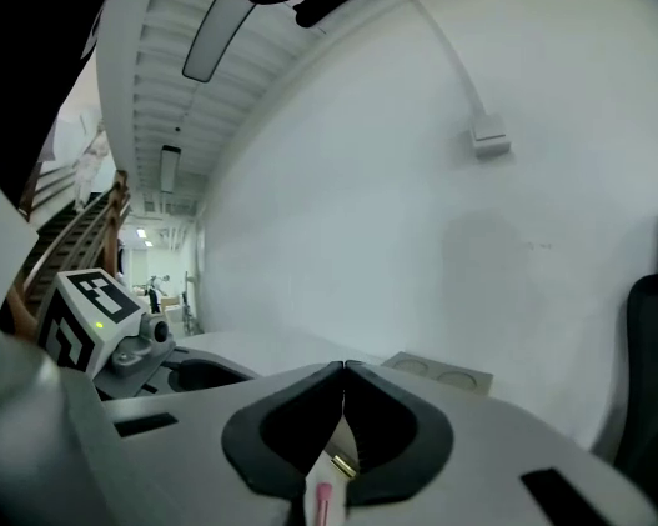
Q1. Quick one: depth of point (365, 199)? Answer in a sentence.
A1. I'd estimate 56.2cm.

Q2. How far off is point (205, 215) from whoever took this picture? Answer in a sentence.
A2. It's 243.2cm away.

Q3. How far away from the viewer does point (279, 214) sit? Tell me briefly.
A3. Somewhere near 92.6cm.

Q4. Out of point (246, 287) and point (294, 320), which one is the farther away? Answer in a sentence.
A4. I'd go with point (246, 287).

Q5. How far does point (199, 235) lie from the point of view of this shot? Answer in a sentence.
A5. Its depth is about 266.1cm.

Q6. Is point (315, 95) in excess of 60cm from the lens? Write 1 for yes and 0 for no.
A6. 1

